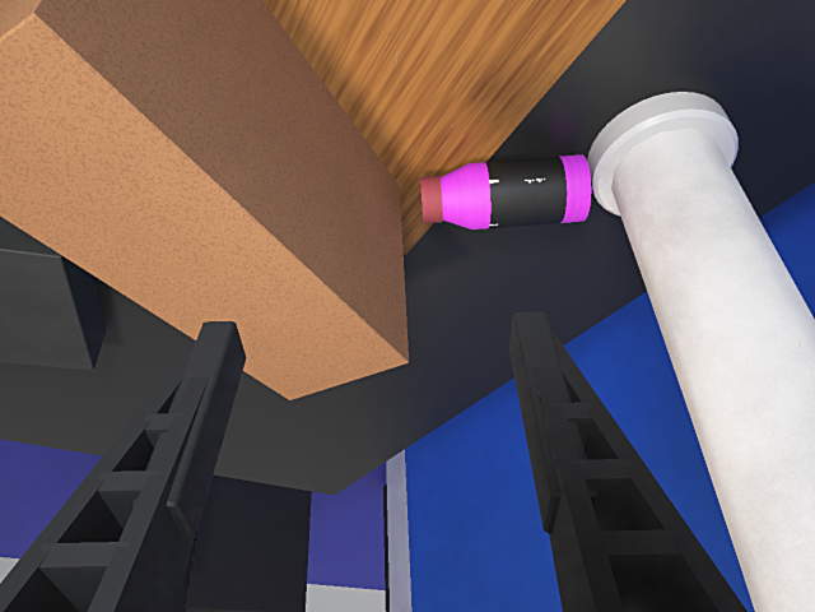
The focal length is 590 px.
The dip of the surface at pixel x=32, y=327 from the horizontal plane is 0 deg.
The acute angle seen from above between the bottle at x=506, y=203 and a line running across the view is 4 deg.
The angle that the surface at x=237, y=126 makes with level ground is 90 deg.
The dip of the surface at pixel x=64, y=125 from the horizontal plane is 0 deg.
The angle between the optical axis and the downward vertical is 54 deg.
